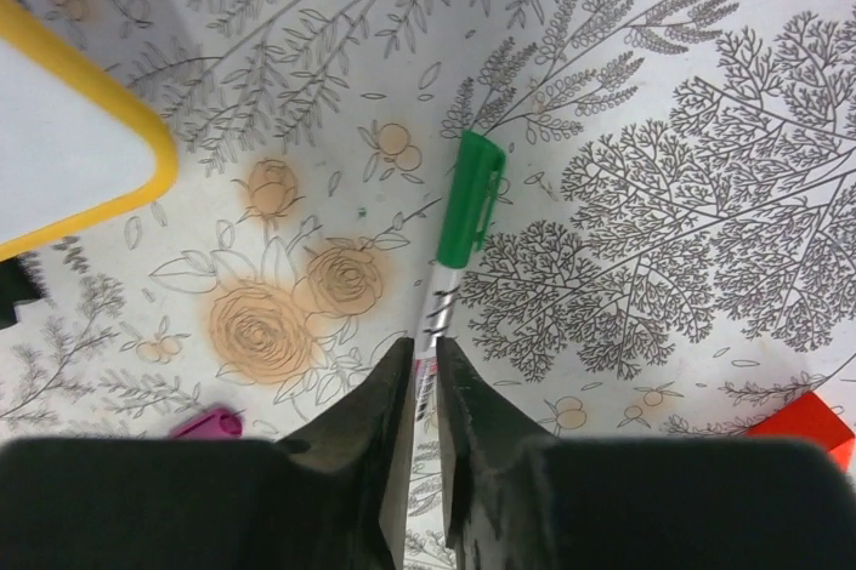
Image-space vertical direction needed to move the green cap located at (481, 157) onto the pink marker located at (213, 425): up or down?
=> Down
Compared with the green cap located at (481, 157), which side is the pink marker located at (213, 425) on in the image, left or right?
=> Left
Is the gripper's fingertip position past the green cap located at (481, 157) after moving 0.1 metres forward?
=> Yes
